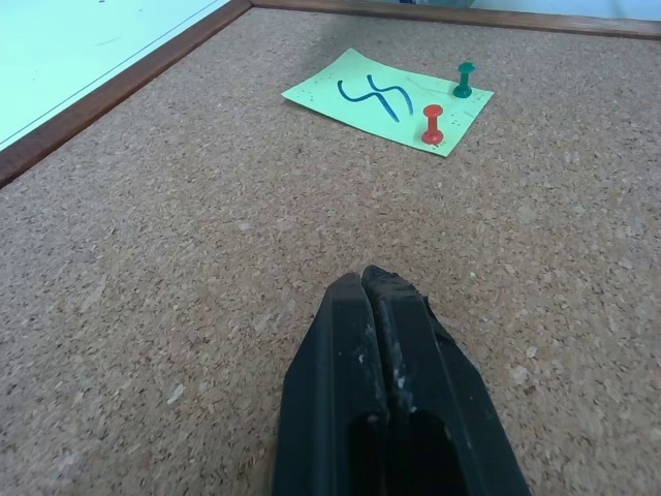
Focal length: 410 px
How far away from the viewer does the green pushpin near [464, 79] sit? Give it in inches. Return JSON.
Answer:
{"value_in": 6.5}
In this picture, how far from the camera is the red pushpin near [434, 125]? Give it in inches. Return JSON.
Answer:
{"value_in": 5.7}
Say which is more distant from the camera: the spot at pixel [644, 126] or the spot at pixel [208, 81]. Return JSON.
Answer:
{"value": "spot at pixel [208, 81]"}
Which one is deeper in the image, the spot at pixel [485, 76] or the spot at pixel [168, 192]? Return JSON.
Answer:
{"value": "spot at pixel [485, 76]"}
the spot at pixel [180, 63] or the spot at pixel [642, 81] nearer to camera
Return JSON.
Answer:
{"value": "spot at pixel [642, 81]"}
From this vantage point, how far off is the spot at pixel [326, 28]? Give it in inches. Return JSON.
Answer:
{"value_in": 8.9}
